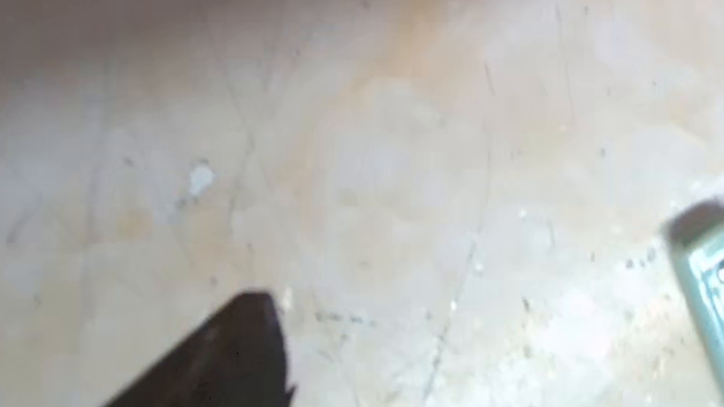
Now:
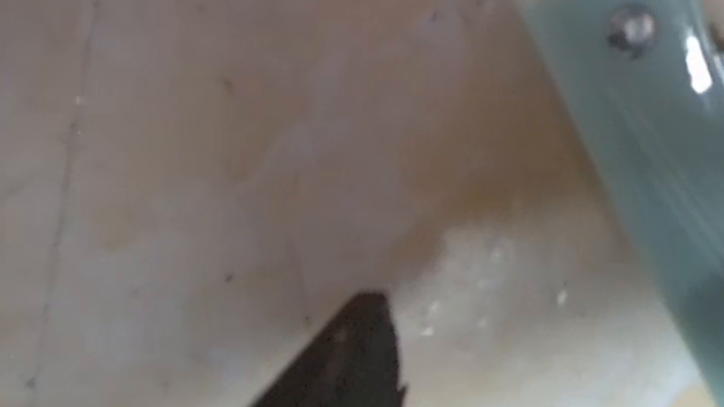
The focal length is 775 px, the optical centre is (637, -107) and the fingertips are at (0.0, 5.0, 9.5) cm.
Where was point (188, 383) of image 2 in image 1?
out of view
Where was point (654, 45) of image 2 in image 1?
out of view
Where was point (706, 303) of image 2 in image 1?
out of view
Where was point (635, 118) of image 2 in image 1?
out of view
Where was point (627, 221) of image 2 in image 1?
[721, 375]
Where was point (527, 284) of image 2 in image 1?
out of view
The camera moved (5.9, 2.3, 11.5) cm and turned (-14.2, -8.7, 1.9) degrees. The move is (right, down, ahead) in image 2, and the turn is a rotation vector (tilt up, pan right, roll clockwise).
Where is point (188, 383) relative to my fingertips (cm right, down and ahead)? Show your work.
In image 1: out of view, so can't triangulate
Estimated depth ~ 10.7 cm
Right of the camera ~ -6.2 cm
Down from the camera ~ 6.3 cm
From the fingertips = (right, down, depth) - fingertips = (-6.2, 6.3, 10.7) - (0.0, 5.0, 9.5) = (-6.2, 1.3, 1.2) cm
Would the fingertips close on that exact spot? no
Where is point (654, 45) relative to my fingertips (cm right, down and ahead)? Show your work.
In image 1: out of view, so can't triangulate
Estimated depth ~ 10.0 cm
Right of the camera ~ 0.2 cm
Down from the camera ~ 1.8 cm
From the fingertips = (right, down, depth) - fingertips = (0.2, 1.8, 10.0) - (0.0, 5.0, 9.5) = (0.2, -3.2, 0.5) cm
Would the fingertips close on that exact spot? no
